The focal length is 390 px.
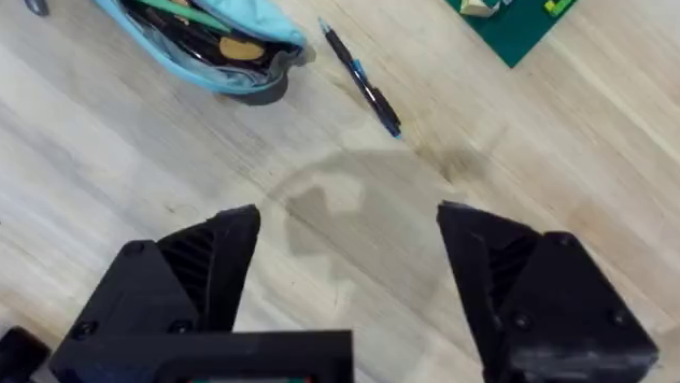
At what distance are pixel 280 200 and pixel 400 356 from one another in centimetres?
22.1

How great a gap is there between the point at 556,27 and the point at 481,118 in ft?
0.412

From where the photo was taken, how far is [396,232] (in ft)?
1.410

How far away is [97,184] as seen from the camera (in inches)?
16.22

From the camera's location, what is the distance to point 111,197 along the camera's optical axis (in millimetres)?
414

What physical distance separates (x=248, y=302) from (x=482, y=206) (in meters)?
0.277

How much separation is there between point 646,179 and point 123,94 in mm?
572

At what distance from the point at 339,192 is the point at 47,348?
353 mm

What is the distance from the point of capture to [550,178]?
431mm

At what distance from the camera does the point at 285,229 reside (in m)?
0.425

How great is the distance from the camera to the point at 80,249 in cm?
41.8

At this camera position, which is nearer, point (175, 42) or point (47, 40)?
point (175, 42)

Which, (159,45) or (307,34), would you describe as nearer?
(159,45)

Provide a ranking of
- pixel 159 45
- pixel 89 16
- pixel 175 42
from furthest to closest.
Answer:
pixel 89 16 > pixel 175 42 > pixel 159 45

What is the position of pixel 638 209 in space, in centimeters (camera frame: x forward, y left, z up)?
(43.8, -33.6, -2.0)

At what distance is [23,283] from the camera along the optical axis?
419mm

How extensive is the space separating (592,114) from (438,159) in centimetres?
17.7

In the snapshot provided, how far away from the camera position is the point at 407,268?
1.425 ft

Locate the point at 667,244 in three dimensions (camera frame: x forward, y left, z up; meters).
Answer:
(0.444, -0.374, -0.061)

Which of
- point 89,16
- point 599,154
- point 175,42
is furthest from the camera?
point 599,154

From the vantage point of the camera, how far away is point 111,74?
0.402 m

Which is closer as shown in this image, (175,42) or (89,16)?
(175,42)

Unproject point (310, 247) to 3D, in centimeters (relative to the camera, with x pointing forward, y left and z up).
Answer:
(42.8, 3.2, -6.1)
